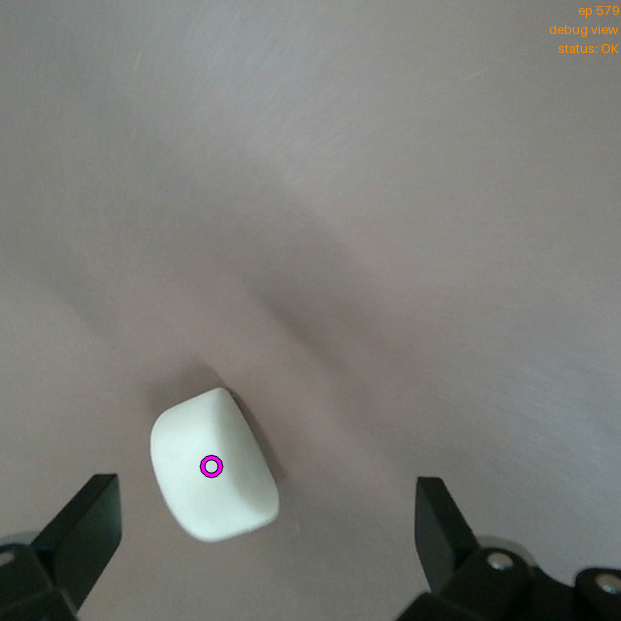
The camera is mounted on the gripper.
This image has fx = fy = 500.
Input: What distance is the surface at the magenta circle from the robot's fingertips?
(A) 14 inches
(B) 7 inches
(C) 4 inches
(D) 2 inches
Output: D
